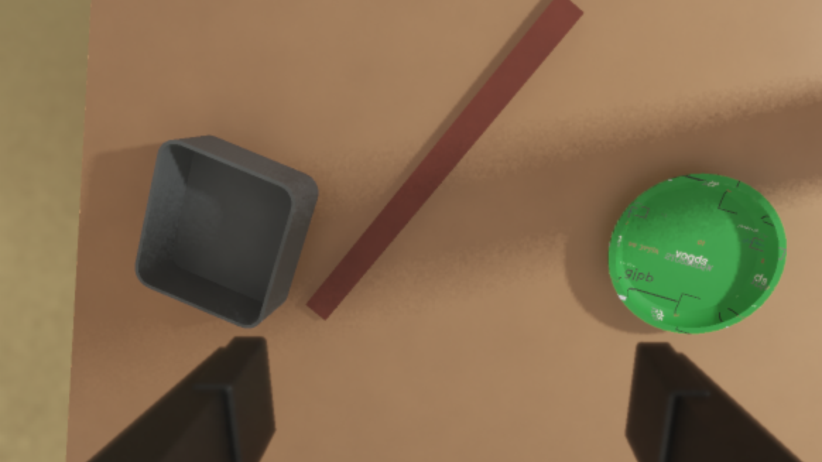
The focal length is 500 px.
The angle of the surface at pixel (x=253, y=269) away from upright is 90°.
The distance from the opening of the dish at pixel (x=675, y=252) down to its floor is 14 mm.
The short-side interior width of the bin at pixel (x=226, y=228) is 100 mm.
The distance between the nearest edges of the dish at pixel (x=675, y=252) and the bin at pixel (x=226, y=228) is 219 mm.
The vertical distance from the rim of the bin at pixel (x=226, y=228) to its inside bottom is 38 mm.
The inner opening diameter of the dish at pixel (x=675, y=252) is 105 mm.
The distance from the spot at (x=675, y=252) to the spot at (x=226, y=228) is 343 mm.
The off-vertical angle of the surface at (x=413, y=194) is 90°.
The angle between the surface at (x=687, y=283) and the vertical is 90°.
